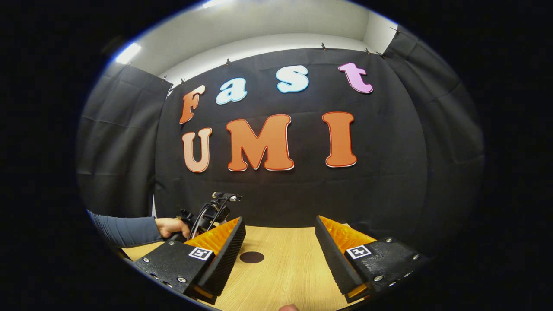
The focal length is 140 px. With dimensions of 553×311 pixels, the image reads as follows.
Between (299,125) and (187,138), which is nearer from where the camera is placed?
(299,125)

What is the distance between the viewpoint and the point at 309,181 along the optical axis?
644 millimetres

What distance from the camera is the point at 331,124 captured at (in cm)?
61.6

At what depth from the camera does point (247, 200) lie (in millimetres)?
719

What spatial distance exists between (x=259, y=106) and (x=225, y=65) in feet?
2.053

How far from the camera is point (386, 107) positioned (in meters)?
0.545

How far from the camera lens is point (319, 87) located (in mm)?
632

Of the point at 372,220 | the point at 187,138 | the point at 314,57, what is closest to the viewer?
the point at 372,220

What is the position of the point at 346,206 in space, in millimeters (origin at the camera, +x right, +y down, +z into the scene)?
(352, 273, 612)

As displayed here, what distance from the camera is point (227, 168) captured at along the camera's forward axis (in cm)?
73.2

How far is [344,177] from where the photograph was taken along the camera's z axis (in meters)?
0.609

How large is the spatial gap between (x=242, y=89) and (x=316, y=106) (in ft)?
1.564

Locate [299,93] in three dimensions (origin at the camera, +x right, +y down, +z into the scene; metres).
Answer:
(0.112, -0.401, 0.656)

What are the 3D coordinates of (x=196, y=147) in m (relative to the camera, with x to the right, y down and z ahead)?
(-0.526, -0.087, 0.783)

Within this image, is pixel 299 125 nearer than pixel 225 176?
Yes

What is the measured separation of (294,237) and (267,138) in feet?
1.891

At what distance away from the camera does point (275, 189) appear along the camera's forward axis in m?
0.683

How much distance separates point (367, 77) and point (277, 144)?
28.96 inches

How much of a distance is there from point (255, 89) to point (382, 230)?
124.0 cm

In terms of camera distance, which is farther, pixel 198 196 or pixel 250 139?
pixel 198 196

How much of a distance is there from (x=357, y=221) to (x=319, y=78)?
0.925 m

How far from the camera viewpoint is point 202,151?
2.515ft

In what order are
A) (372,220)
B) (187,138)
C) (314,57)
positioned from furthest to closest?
(187,138) > (314,57) > (372,220)
